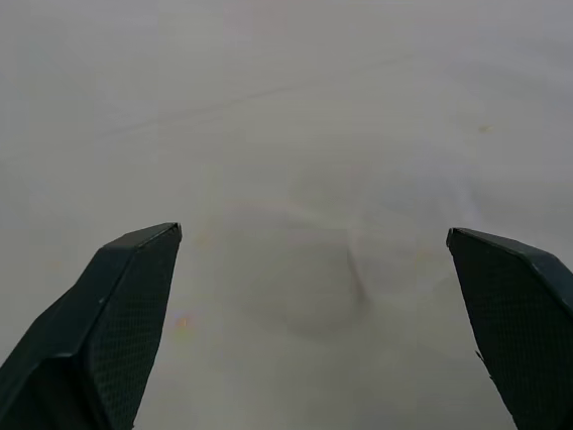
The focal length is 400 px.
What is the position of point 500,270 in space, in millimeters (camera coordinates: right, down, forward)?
(43, 11, 79)

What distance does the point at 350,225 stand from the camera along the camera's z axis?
0.167 m

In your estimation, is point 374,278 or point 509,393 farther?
point 374,278

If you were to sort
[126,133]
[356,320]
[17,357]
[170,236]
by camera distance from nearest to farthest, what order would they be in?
[17,357], [170,236], [356,320], [126,133]

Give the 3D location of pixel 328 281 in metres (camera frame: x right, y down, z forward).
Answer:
(0.016, 0.025, 0.149)

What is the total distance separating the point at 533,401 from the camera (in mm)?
67

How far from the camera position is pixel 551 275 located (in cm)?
6.8

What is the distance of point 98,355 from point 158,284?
2.6cm

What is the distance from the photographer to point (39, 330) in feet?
0.194

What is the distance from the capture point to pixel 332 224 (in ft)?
0.552

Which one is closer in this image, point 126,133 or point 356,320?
point 356,320

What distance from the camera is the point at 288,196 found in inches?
7.03

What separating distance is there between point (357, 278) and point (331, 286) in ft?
0.035

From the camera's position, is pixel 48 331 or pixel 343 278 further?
pixel 343 278

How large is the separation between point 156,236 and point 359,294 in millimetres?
84

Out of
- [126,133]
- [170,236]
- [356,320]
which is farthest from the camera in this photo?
[126,133]

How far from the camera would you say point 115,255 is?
71 mm

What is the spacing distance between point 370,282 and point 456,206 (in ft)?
0.198

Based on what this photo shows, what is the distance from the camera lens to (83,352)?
5.7cm

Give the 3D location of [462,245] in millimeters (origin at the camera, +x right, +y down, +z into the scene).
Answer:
(43, 7, 96)

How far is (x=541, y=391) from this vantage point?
6.5cm

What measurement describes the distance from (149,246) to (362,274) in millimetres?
93
